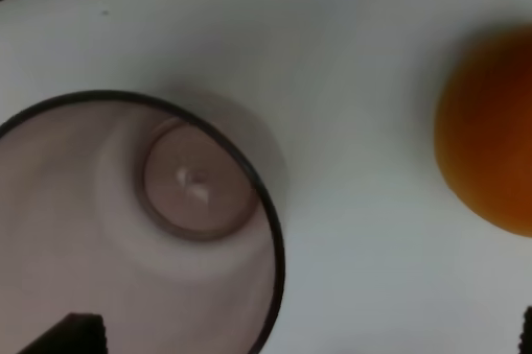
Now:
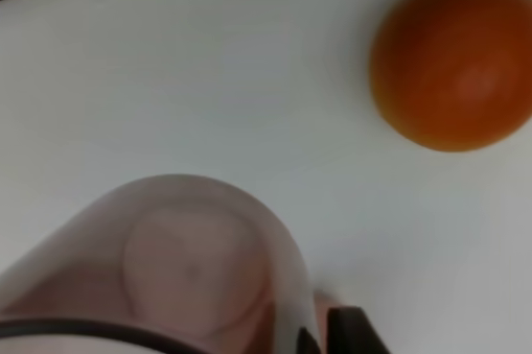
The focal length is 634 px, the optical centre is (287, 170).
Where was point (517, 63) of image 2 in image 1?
out of view
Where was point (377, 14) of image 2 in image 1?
[427, 54]
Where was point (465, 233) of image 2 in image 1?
[507, 312]
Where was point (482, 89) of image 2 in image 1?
out of view
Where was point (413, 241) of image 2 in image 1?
[446, 318]
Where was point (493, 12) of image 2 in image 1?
out of view
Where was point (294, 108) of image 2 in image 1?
[319, 156]
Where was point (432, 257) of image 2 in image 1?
[466, 337]
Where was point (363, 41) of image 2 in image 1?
[407, 84]
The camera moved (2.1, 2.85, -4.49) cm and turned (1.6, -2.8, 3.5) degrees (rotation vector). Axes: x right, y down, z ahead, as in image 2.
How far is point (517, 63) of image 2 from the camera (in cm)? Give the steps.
Match in image 1: out of view, so can't triangulate
Depth ~ 21.6 cm
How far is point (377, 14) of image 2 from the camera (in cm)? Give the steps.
Match in image 1: (427, 54)
Lens distortion: small
Corrected for the turn = (427, 54) rotated by (-1.6, 2.8, -3.5) degrees = (452, 62)
Shift in x = 452 - 377 = 75 px
Pixels from centre = 452 - 287 = 165 px
Depth = (focal length * move right - pixels from centre * move ahead) / shift = (634 * 2.1 - 165 * (-4.49)) / 75 = (1331.4 - (-740.85)) / 75 = 2072.25 / 75 = 27.6 cm
